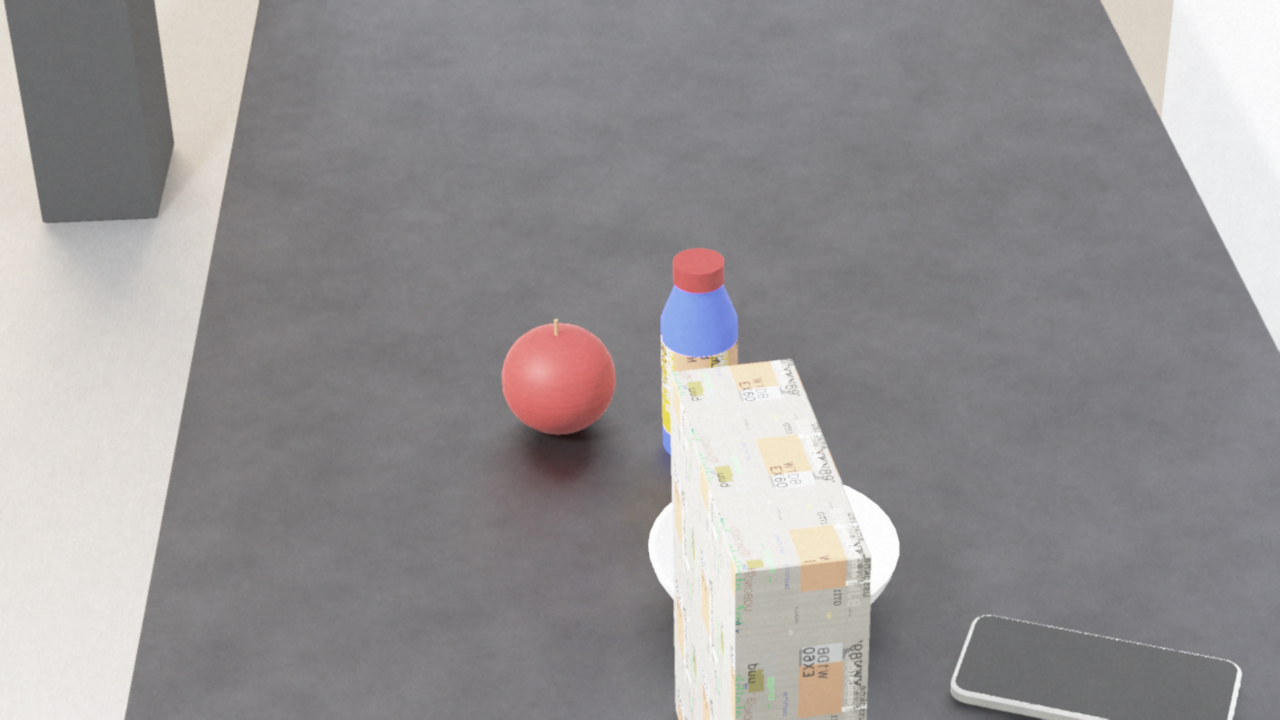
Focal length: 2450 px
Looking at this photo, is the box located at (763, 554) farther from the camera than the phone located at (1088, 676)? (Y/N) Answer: N
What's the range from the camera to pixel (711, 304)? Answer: 1.43 m
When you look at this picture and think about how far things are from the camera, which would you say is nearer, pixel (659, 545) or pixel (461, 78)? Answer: Pixel (659, 545)
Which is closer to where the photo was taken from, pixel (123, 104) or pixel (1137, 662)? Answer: Pixel (1137, 662)
